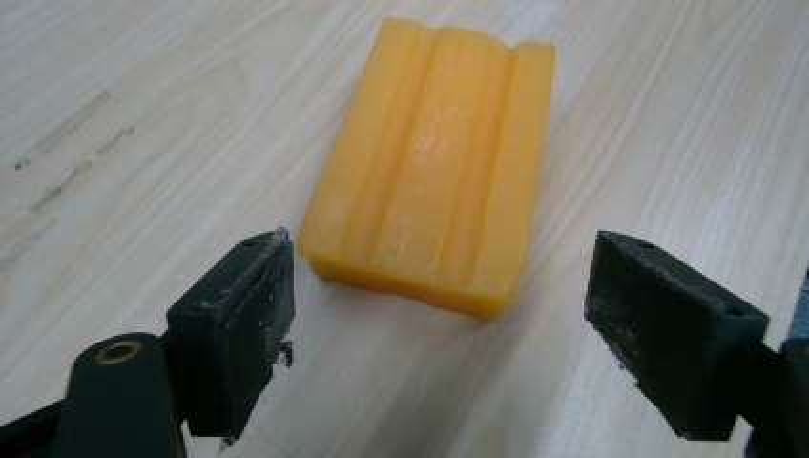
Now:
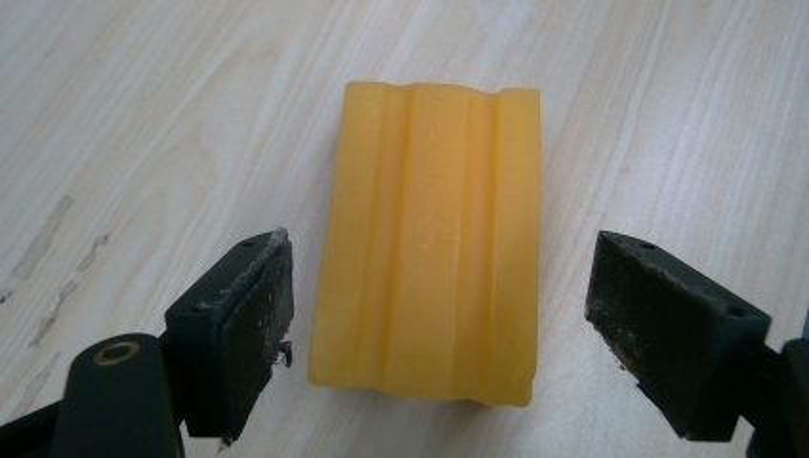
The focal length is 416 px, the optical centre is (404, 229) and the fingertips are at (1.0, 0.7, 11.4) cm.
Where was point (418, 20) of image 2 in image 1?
[455, 5]
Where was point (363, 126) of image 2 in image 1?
[389, 59]
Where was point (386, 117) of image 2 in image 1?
[411, 54]
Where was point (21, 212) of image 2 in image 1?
[61, 98]
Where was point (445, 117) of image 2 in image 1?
[467, 57]
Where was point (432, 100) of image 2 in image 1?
[457, 43]
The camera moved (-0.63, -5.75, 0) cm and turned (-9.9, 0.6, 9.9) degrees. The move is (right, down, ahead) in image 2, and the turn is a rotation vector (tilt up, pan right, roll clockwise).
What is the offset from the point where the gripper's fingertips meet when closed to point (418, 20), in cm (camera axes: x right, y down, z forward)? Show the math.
Same point in image 1: (455, 5)
Lens distortion: small
Corrected for the turn = (455, 5) rotated by (9.9, -0.6, -9.9) degrees = (406, -104)
Disparity in y = -104 - 20 = -124 px
Pixels from centre = -104 - 229 = -333 px
Depth = (focal length · move down - pixels from centre · move ahead) / disparity = (416 · (-5.75) - (-333) · 0) / (-124) = (-2392 - 0) / (-124) = -2392 / (-124) = 19.3 cm
Right of the camera = (x - centre x) · depth / focal length = (418 - 404) · 19.3 / 416 = 0.6 cm
Down from the camera = (y - centre y) · depth / focal length = (20 - 229) · 19.3 / 416 = -9.7 cm
Offset = (right, down, depth) - fingertips = (0.6, -9.7, 19.3) - (1.0, 0.7, 11.4) = (-0.4, -10.4, 7.9) cm
Would the fingertips close on that exact spot? no
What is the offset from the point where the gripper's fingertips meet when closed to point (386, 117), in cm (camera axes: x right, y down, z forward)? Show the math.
Same point in image 1: (411, 54)
Lens distortion: small
Corrected for the turn = (411, 54) rotated by (9.9, -0.6, -9.9) degrees = (367, -36)
Disparity in y = -36 - 117 = -153 px
Pixels from centre = -36 - 229 = -265 px
Depth = (focal length · move down - pixels from centre · move ahead) / disparity = (416 · (-5.75) - (-265) · 0) / (-153) = (-2392 - 0) / (-153) = -2392 / (-153) = 15.6 cm
Right of the camera = (x - centre x) · depth / focal length = (386 - 404) · 15.6 / 416 = -0.7 cm
Down from the camera = (y - centre y) · depth / focal length = (117 - 229) · 15.6 / 416 = -4.2 cm
Offset = (right, down, depth) - fingertips = (-0.7, -4.2, 15.6) - (1.0, 0.7, 11.4) = (-1.7, -4.9, 4.2) cm
Would the fingertips close on that exact spot? no
